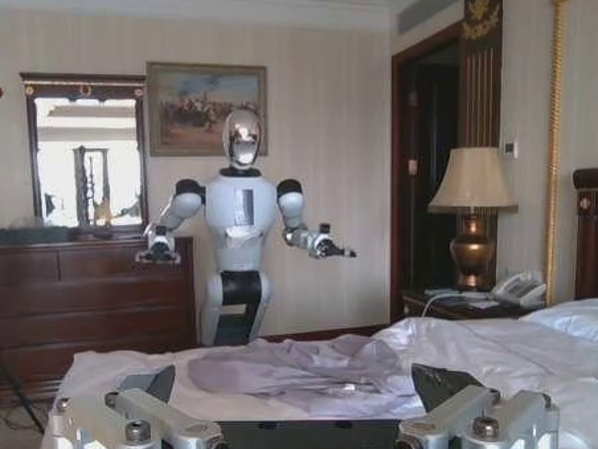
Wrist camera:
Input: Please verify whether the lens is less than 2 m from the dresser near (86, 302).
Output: no
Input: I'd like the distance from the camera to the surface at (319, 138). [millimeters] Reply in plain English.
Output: The depth of the surface at (319, 138) is 3821 mm.
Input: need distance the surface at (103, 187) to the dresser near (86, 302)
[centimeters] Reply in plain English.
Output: The direct distance between the surface at (103, 187) and the dresser near (86, 302) works out to 78 cm.
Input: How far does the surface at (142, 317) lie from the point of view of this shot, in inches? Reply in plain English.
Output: Along the camera's viewing axis, the surface at (142, 317) is 120 in out.
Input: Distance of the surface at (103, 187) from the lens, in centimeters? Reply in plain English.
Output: The surface at (103, 187) is at a depth of 328 cm.
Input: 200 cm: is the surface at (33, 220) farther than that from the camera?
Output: yes
